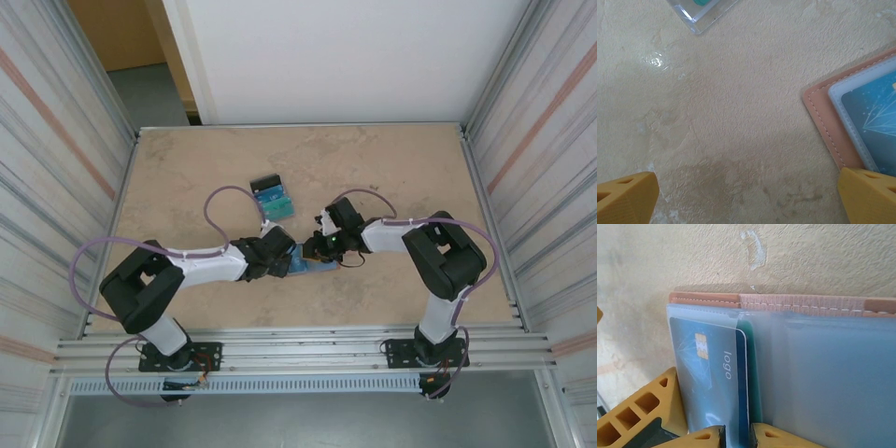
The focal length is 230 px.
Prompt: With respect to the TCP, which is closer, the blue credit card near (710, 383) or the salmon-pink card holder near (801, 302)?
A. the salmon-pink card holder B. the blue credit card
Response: B

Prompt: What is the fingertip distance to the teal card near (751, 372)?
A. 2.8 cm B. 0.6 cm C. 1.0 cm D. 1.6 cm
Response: A

